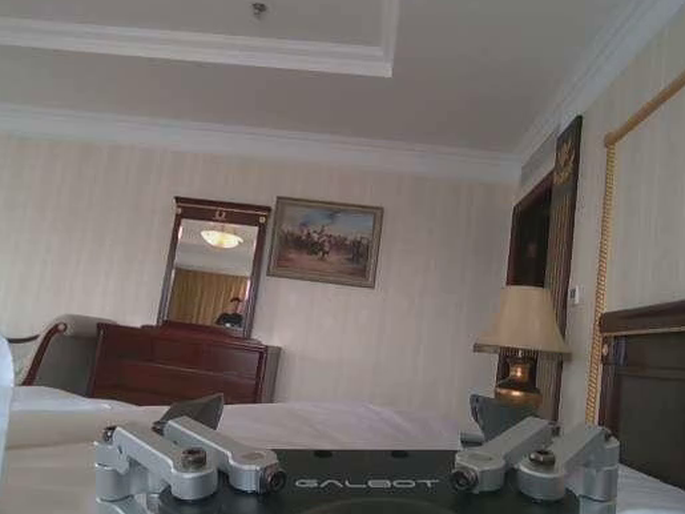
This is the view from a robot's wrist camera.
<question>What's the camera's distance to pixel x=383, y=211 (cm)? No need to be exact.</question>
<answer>Maybe 384 centimetres.</answer>
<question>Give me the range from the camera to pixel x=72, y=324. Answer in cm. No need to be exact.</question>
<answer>About 310 centimetres from the camera.</answer>
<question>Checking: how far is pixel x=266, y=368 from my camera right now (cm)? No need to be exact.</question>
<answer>Roughly 332 centimetres from the viewpoint.</answer>
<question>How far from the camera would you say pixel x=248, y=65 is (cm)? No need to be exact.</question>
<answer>I'd say 308 centimetres.</answer>
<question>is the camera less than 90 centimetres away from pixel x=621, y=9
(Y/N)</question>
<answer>N</answer>
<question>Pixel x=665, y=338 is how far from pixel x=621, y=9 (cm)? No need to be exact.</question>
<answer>About 146 centimetres apart.</answer>
